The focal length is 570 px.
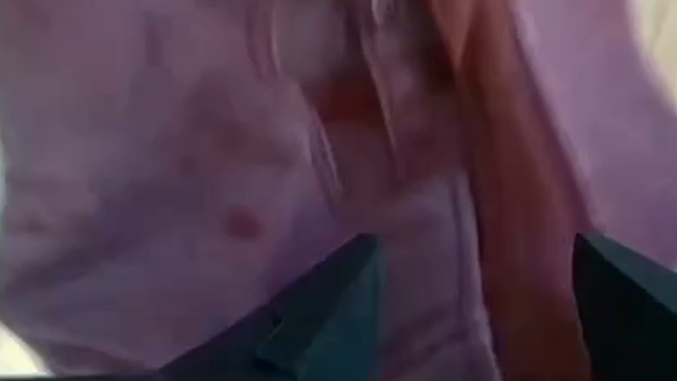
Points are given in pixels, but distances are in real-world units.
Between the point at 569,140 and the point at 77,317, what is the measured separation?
0.693 ft

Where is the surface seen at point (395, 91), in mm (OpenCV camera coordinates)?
(25, -41, 234)

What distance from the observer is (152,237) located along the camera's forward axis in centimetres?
23.9

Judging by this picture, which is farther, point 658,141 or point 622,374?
point 658,141

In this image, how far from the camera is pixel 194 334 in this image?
9.28 inches

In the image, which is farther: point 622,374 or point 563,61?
point 563,61

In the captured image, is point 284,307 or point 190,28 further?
point 190,28

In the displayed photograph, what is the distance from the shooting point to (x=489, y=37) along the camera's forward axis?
22.2 cm

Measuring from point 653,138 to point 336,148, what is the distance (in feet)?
0.495

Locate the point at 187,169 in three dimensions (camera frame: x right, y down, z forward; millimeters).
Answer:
(-59, -9, 241)

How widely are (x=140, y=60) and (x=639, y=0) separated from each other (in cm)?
22.5

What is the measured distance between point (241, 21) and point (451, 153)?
10.2 centimetres

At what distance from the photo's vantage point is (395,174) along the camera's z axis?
235 mm

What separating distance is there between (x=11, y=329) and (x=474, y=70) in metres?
0.203

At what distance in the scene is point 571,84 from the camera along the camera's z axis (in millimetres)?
244

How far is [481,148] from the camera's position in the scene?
0.744 feet

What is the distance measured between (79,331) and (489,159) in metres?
0.171

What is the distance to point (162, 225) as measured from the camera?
240mm

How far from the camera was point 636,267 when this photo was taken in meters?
0.082

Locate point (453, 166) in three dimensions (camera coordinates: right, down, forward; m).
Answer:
(0.048, -0.010, 0.229)

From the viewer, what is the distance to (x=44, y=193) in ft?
0.779
